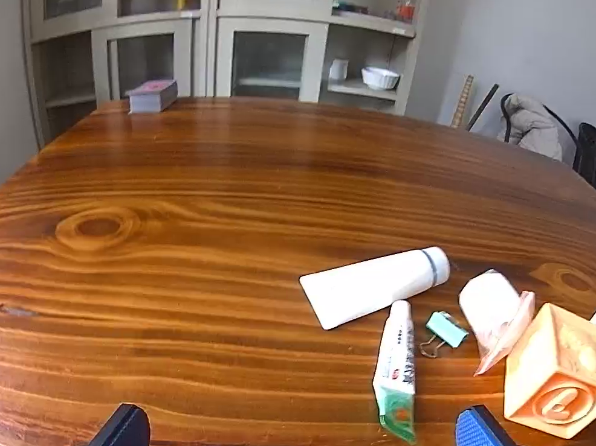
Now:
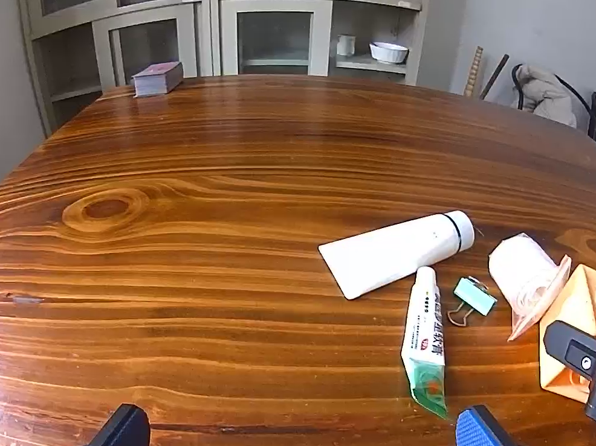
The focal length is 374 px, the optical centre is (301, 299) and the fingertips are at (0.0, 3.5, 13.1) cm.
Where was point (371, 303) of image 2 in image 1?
[347, 333]
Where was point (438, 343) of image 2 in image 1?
[409, 373]
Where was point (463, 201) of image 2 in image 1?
[442, 235]
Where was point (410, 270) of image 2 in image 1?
[386, 303]
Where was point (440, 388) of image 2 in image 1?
[409, 416]
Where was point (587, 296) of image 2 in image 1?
[551, 333]
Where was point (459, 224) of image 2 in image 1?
[435, 260]
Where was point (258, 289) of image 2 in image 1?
[241, 315]
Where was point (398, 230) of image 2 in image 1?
[376, 264]
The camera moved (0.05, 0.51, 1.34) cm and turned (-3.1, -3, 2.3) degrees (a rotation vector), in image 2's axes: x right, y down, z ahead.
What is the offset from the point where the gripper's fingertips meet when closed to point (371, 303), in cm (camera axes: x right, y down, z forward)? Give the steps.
In image 1: (347, 333)
Lens distortion: small
Corrected for the turn = (347, 333) rotated by (3.1, 3, -2.3) degrees = (368, 311)
Parallax in y = 311 - 303 = 8 px, too small to triangulate
Depth by eye: about 21.1 cm
Right of the camera = (x - centre x) * depth / focal length = (371 - 301) * 21.1 / 374 = 3.9 cm
Down from the camera = (y - centre y) * depth / focal length = (303 - 299) * 21.1 / 374 = 0.2 cm
From the fingertips = (right, down, depth) - fingertips = (3.9, 0.2, 21.1) - (0.0, 3.5, 13.1) = (3.9, -3.3, 8.0) cm
If I closed now, would that point be between the fingertips? no
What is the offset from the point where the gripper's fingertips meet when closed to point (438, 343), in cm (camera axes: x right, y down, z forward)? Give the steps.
In image 1: (409, 373)
Lens distortion: small
Corrected for the turn = (409, 373) rotated by (3.1, 3, -2.3) degrees = (432, 348)
Parallax in x = 432 - 438 = -6 px, too small to triangulate
Depth by eye: about 18.5 cm
Right of the camera: about 7.1 cm
Down from the camera: about 2.3 cm
From the fingertips = (right, down, depth) - fingertips = (7.1, 2.3, 18.5) - (0.0, 3.5, 13.1) = (7.1, -1.2, 5.4) cm
If I closed now, would that point be between the fingertips? no
